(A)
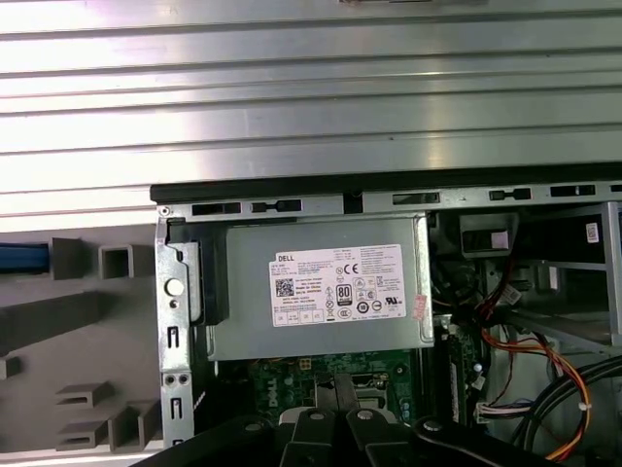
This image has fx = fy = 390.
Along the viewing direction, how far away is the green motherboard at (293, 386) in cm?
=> 35.6 cm
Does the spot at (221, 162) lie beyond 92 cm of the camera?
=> no
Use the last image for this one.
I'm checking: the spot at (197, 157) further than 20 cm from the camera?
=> yes
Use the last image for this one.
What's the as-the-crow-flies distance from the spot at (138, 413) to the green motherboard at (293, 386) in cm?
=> 14.7 cm
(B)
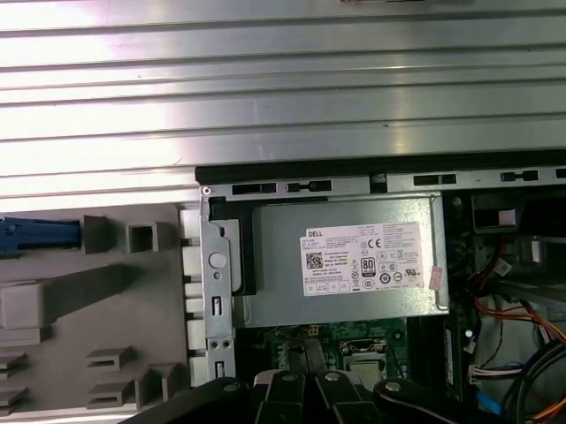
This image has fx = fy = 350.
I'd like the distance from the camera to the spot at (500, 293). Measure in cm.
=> 33.9 cm
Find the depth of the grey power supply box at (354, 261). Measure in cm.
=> 22.2 cm
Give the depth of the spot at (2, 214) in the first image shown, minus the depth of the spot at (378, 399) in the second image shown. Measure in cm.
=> 27.5 cm
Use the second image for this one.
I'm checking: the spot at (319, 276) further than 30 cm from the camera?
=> no
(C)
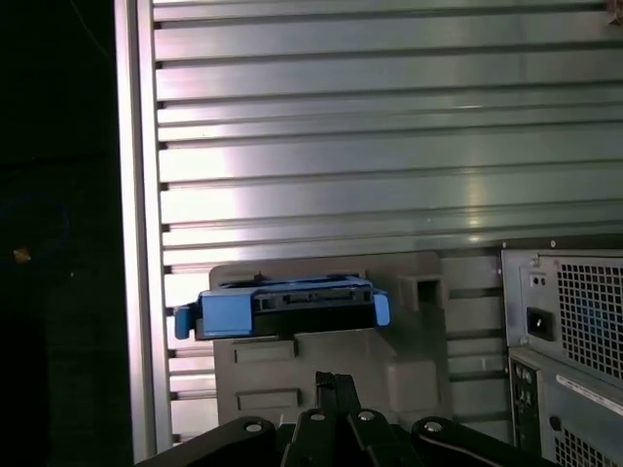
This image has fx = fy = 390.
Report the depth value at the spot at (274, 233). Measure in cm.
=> 36.8 cm
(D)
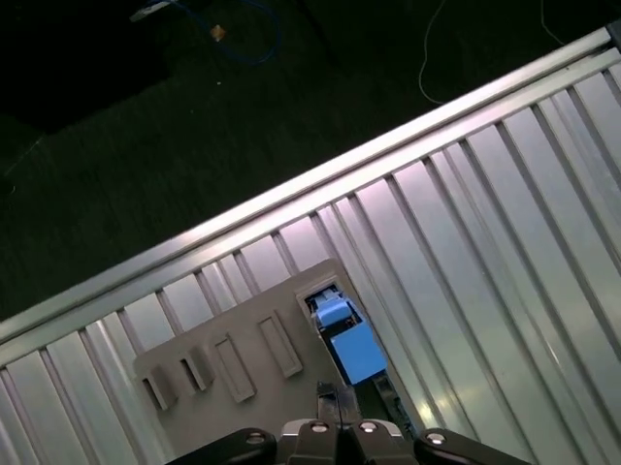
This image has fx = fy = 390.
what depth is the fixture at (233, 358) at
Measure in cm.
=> 33.2 cm
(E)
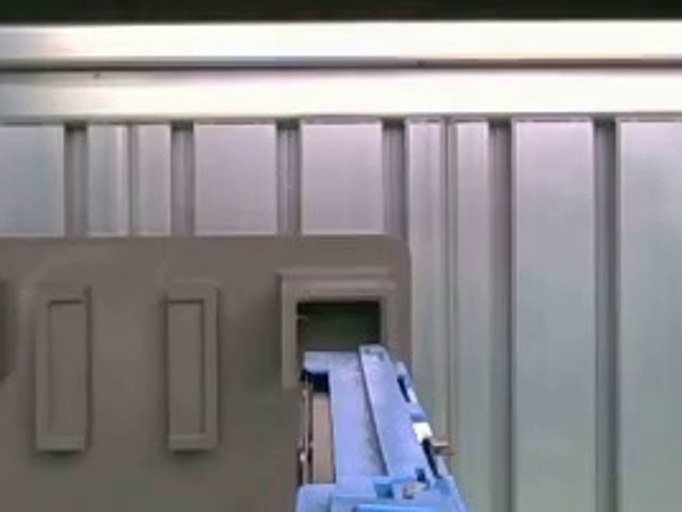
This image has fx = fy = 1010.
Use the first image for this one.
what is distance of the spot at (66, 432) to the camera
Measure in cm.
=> 34.4 cm
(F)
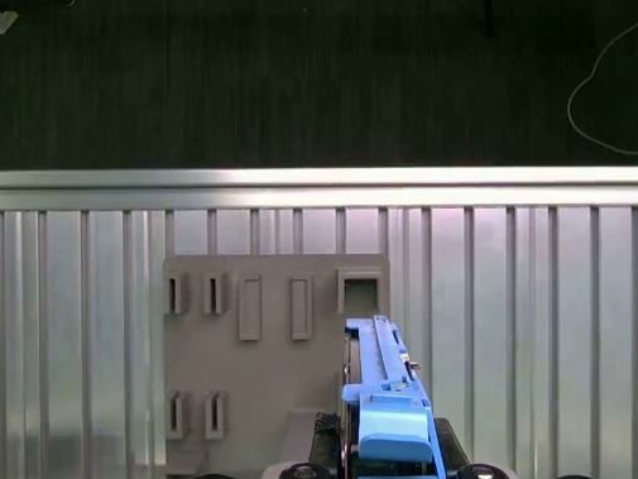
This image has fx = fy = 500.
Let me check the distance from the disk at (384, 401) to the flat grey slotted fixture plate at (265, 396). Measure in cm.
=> 36.6 cm
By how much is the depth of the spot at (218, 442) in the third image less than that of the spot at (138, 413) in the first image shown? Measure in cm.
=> 26.0 cm
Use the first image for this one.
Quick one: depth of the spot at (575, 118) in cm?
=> 39.1 cm
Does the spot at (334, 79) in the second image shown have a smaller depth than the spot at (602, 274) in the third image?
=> no
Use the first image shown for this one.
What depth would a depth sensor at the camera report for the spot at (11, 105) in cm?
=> 37.9 cm
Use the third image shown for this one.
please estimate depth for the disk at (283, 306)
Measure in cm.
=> 21.2 cm
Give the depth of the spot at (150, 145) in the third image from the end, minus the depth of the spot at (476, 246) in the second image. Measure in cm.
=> 79.4 cm
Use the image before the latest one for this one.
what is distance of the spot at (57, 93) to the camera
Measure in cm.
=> 36.9 cm
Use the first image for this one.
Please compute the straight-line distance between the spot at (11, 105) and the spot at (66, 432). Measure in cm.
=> 31.9 cm
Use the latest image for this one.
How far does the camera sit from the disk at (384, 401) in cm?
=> 11.9 cm
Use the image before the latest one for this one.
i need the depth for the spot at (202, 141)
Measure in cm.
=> 37.3 cm
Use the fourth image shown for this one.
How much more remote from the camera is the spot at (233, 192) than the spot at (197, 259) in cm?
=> 80.7 cm
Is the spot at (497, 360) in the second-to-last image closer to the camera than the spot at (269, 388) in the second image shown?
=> no
